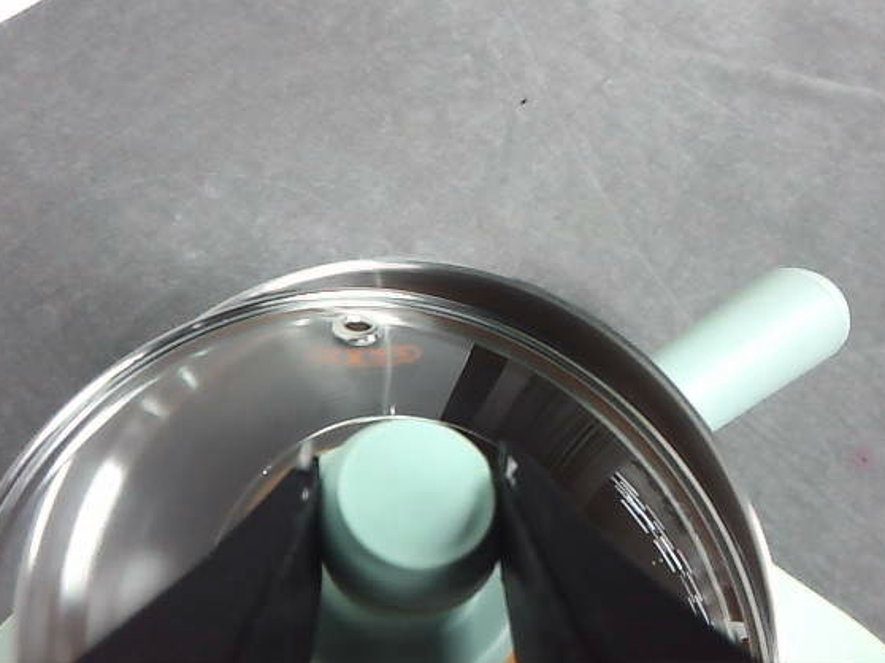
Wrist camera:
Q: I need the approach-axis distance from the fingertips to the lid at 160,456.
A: Approximately 3.7 centimetres.
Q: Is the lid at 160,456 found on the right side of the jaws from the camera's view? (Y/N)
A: N.
